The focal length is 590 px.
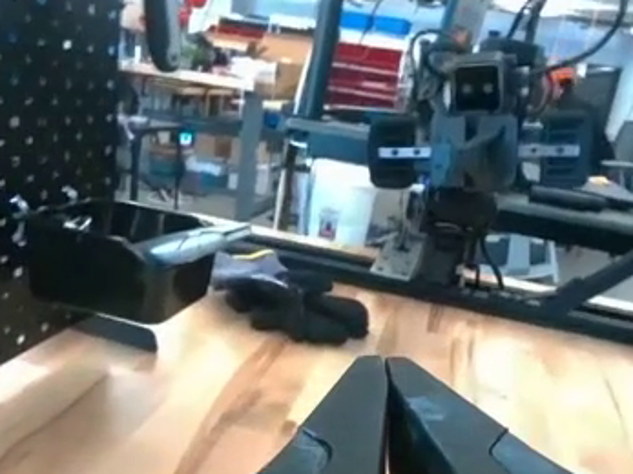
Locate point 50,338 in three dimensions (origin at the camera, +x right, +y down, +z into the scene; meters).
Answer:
(-0.205, 0.078, 0.454)

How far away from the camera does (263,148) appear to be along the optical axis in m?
3.097

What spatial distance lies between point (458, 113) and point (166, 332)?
325 mm

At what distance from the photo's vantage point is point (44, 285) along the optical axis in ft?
1.276

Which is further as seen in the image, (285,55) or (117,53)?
(285,55)

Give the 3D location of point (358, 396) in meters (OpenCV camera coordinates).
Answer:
(0.006, 0.023, 0.085)

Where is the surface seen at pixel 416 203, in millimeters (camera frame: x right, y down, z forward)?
(123, -40, 723)

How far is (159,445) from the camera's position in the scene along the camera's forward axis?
1.248 ft

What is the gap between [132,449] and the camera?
0.373 meters

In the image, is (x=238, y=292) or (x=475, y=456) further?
(x=238, y=292)

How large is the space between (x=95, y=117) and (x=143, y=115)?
3035 millimetres

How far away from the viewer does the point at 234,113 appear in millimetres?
3200

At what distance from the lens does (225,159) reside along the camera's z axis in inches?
131.60

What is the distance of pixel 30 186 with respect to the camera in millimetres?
406

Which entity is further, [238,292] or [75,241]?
[238,292]

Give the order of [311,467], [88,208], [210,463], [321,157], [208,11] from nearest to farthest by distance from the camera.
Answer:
[311,467], [210,463], [88,208], [321,157], [208,11]

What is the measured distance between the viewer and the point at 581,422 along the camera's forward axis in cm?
48.3

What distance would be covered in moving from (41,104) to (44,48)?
0.119ft

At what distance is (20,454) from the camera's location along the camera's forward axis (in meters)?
0.353

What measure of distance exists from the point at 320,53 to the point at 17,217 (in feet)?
3.033

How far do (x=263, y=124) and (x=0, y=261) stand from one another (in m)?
2.715

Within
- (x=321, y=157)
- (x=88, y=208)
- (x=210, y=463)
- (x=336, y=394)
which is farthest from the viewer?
(x=321, y=157)

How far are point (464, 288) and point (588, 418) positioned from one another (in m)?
0.255
